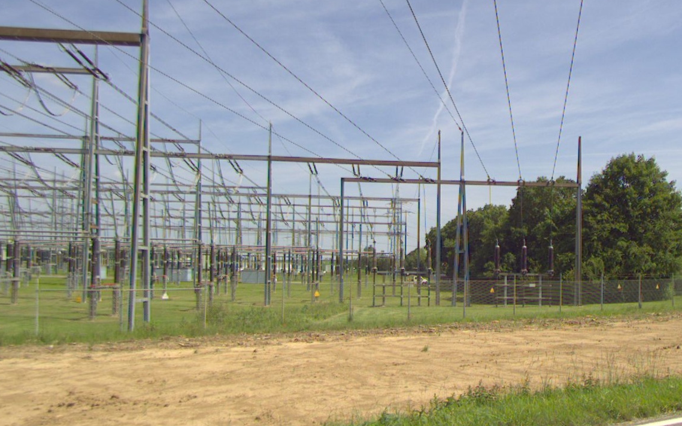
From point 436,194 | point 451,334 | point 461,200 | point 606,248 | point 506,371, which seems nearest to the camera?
point 506,371

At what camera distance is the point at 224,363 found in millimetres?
12809

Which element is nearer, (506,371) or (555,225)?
(506,371)

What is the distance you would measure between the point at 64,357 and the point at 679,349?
1512 centimetres

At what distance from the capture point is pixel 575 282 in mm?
42435

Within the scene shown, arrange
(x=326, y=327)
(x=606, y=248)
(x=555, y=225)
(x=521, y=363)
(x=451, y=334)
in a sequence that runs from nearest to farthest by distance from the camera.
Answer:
(x=521, y=363), (x=451, y=334), (x=326, y=327), (x=606, y=248), (x=555, y=225)

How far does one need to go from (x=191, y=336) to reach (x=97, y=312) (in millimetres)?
31400

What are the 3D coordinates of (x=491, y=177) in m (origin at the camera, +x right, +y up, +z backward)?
(11.17, 2.52, -42.84)

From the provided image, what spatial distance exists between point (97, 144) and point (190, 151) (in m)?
9.38

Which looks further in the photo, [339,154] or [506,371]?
[339,154]

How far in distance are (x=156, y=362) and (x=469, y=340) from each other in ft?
26.4

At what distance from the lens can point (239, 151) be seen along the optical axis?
64325mm

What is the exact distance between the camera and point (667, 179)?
167 feet

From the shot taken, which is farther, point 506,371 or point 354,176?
point 354,176

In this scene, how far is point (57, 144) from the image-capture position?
2579 inches

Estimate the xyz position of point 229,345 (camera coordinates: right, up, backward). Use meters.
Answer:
(-3.12, -3.62, -17.03)

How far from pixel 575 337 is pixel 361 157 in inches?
1901

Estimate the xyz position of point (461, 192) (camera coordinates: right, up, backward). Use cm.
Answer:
(913, 152, -4387)

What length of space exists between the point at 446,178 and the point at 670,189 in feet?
71.5

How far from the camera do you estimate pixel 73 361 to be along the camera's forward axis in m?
14.9

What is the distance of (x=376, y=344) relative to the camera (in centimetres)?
1594

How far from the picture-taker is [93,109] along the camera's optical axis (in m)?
66.3

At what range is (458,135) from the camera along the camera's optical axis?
44159mm
